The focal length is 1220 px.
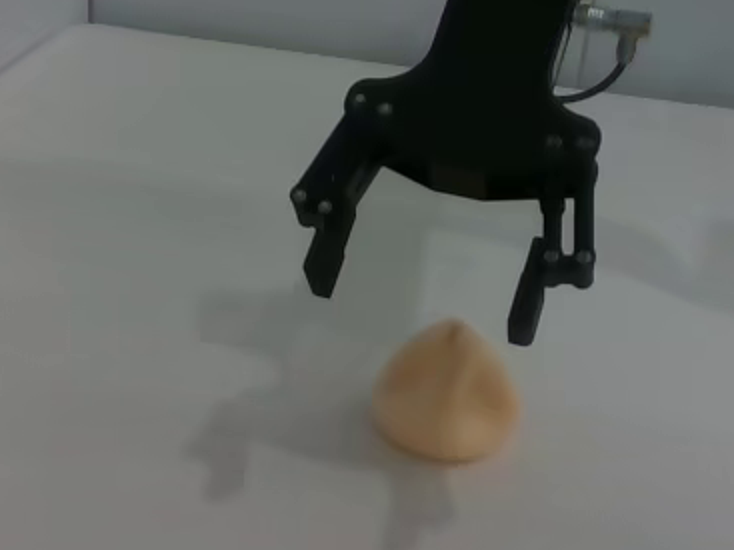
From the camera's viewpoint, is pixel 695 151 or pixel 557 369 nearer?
pixel 557 369

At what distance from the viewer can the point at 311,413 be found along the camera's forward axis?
20.34 inches

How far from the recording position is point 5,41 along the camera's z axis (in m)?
0.80

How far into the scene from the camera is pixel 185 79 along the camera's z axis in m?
0.85

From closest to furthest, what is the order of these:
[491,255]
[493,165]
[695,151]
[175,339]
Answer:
[493,165]
[175,339]
[491,255]
[695,151]

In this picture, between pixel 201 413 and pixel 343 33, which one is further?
pixel 343 33

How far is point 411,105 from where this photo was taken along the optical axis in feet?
1.44

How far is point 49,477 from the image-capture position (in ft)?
1.51

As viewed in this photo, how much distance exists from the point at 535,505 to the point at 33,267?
275mm

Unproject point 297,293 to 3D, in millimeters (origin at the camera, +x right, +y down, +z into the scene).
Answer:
(-35, 9, 604)

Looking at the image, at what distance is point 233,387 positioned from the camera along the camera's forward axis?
526 millimetres

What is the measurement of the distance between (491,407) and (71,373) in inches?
7.12

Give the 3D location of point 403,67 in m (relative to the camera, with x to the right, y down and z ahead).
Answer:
(0.027, -0.158, 0.926)

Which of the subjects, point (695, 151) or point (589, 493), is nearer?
point (589, 493)

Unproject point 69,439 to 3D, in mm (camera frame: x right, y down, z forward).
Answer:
(-119, 66, 483)

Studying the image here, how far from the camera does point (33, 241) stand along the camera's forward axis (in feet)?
2.04

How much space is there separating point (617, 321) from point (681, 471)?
118mm

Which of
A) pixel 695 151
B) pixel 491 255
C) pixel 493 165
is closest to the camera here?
pixel 493 165

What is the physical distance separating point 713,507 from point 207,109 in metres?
0.45

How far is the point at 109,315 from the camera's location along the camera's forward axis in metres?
0.57

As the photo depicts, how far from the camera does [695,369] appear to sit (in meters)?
0.58

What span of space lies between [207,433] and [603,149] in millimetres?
416

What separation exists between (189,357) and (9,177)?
20.8cm
